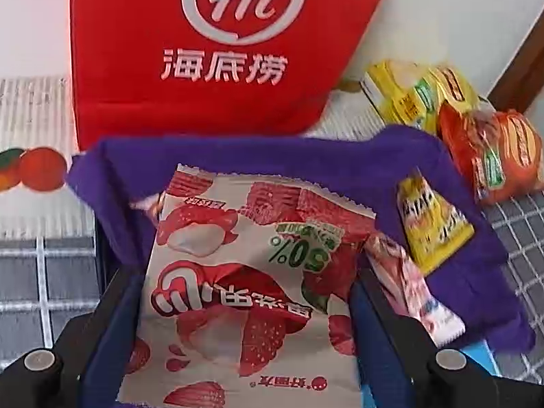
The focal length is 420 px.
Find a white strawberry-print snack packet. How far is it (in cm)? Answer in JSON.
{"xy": [245, 329], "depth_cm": 10.1}
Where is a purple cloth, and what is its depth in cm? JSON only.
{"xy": [119, 171], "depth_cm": 30.7}
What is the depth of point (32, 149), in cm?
32.8
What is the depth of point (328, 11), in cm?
29.0
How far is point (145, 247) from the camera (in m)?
0.289
